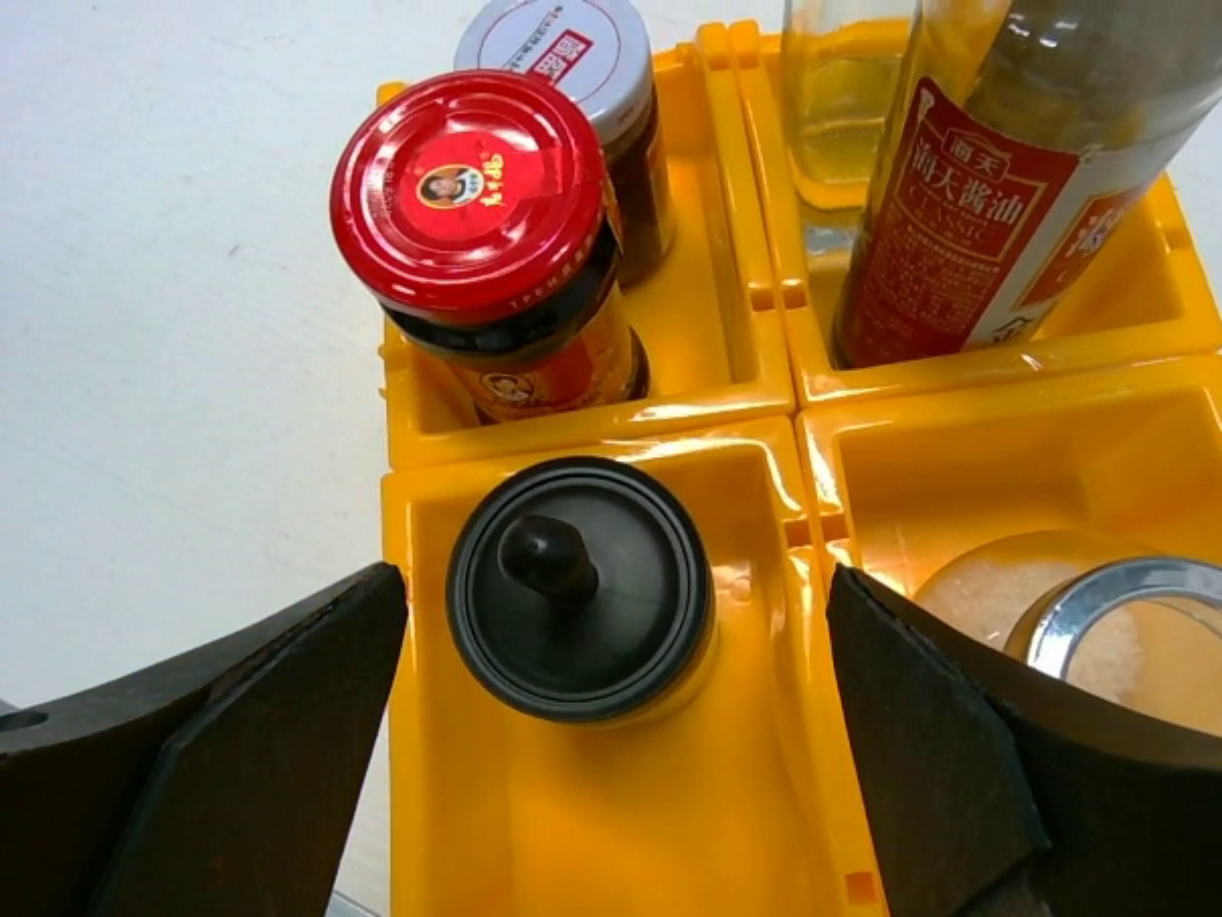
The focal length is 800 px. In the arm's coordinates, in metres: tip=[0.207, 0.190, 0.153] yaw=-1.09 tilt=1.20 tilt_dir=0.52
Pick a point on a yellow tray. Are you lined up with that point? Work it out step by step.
Yellow tray: pixel (1140, 304)
Spot straight below the gripper: (632, 611)
Error right in the image ≈ 0.146 m
Error up in the image ≈ 0.099 m
Image right, in the arm's axes = (cos(yaw), sin(yaw)) = (cos(-1.09), sin(-1.09)) = (0.462, -0.887)
Image up, in the arm's axes = (-sin(yaw), cos(yaw)) = (0.887, 0.462)
Move = error right * image right + error up * image up = 0.146 * (0.462, -0.887) + 0.099 * (0.887, 0.462) = (0.155, -0.084) m
Target = tip + move = (0.207, 0.190) + (0.155, -0.084) = (0.362, 0.106) m
Distance to move = sqrt(0.155^2 + (-0.084)^2) = 0.176 m
Lined up (within 0.02 m)? 0.176 >= 0.02, so no
